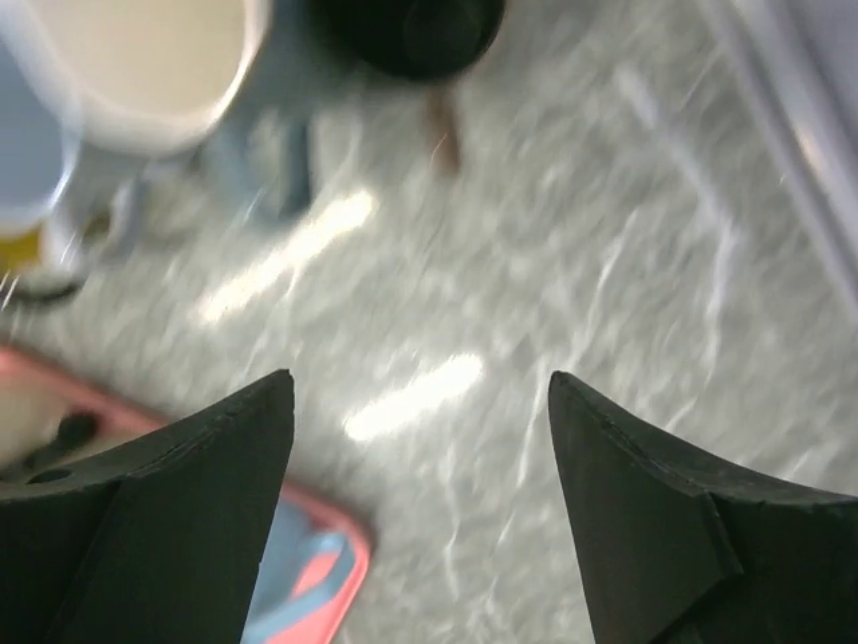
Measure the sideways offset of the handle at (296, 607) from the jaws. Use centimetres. 7.2 centimetres to the left
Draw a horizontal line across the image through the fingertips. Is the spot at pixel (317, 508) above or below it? below
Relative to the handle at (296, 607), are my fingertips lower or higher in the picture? higher
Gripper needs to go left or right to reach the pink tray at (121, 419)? left
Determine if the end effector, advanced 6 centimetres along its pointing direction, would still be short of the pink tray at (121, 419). yep
